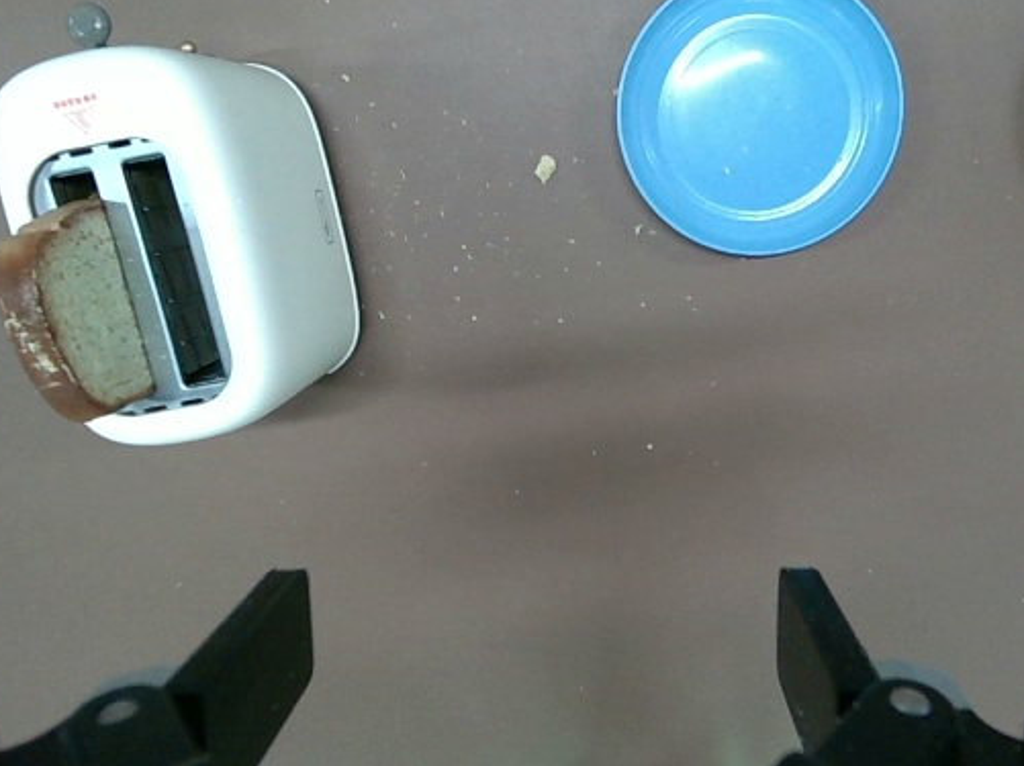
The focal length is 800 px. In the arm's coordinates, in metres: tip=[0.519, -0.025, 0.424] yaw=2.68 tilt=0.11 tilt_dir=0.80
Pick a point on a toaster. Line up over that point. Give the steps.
Toaster: at (197, 146)
Where the gripper would land: (602, 258)
Error right in the image ≈ -0.211 m
Error up in the image ≈ 0.090 m
Image right, in the arm's axes = (cos(yaw), sin(yaw)) = (cos(2.68), sin(2.68)) = (-0.895, 0.445)
Image up, in the arm's axes = (-sin(yaw), cos(yaw)) = (-0.445, -0.895)
Move = error right × image right + error up × image up = -0.211 × (-0.895, 0.445) + 0.090 × (-0.445, -0.895) = (0.149, -0.174) m
New position = tip + move = (0.519, -0.025) + (0.149, -0.174) = (0.668, -0.199) m
Distance to move = √(0.149² + (-0.174)²) = 0.229 m
Lined up before moving (within 0.02 m)? 0.229 ≥ 0.02, so no
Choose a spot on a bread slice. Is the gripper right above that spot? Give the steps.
Bread slice: at (56, 276)
Where the gripper would land: (602, 258)
Error right in the image ≈ -0.258 m
Error up in the image ≈ 0.030 m (as if seen from straight overhead; perspective puts the point's pixel below the landing spot)
Image right, in the arm's axes = (cos(yaw), sin(yaw)) = (cos(2.68), sin(2.68)) = (-0.895, 0.445)
Image up, in the arm's axes = (-sin(yaw), cos(yaw)) = (-0.445, -0.895)
Move = error right × image right + error up × image up = -0.258 × (-0.895, 0.445) + 0.030 × (-0.445, -0.895) = (0.218, -0.142) m
New position = tip + move = (0.519, -0.025) + (0.218, -0.142) = (0.737, -0.167) m
Distance to move = √(0.218² + (-0.142)²) = 0.260 m
Lined up (within 0.02 m)? 0.260 ≥ 0.02, so no
